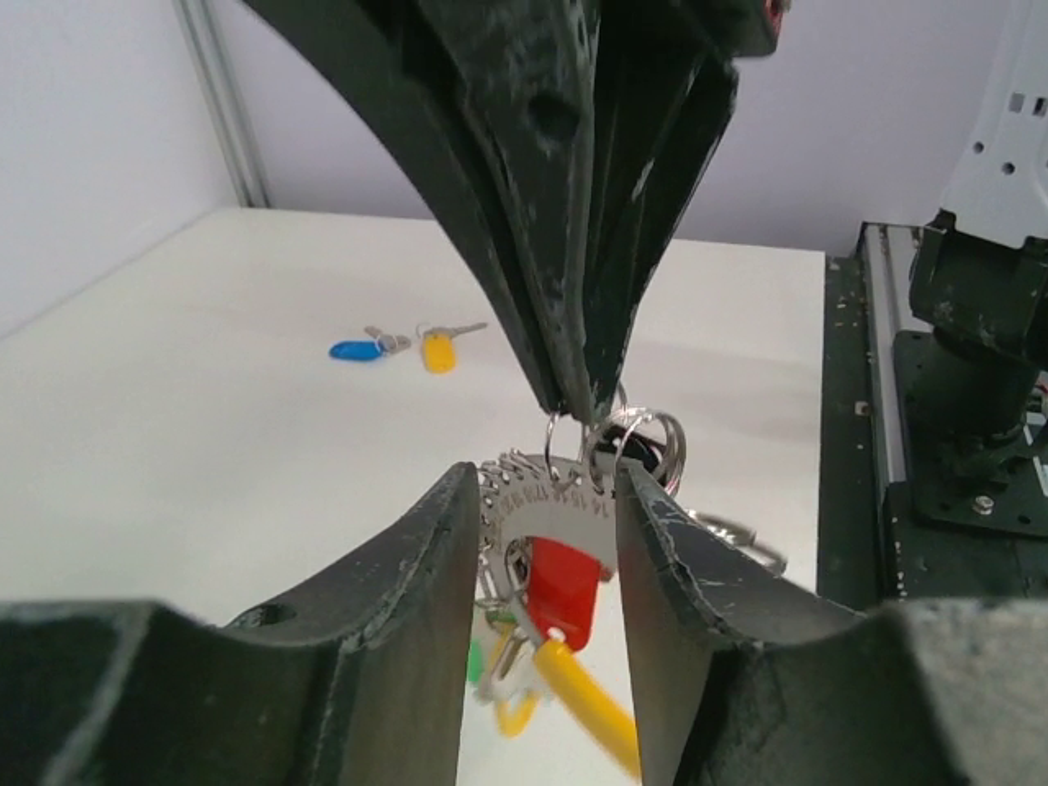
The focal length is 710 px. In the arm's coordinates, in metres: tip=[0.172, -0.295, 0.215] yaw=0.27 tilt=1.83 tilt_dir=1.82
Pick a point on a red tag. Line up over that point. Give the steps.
Red tag: at (562, 585)
Going straight down, the gripper lands at: (545, 480)
Offset right in the picture ≈ 0.000 m
Offset up in the picture ≈ 0.018 m, ignoring height (the point only appears below the landing spot because of the viewpoint)
Picture right, in the arm's axes = (cos(yaw), sin(yaw)) = (cos(0.27), sin(0.27)) = (0.964, 0.267)
Picture up, in the arm's axes = (-sin(yaw), cos(yaw)) = (-0.267, 0.964)
Move = offset right * picture right + offset up * picture up = 0.000 * (0.964, 0.267) + 0.018 * (-0.267, 0.964) = (-0.005, 0.017) m
New position = tip + move = (0.172, -0.295) + (-0.005, 0.017) = (0.167, -0.278) m
Distance to move = sqrt((-0.005)^2 + 0.017^2) = 0.018 m
Lined up before the move (within 0.02 m)? 0.018 < 0.02, so yes
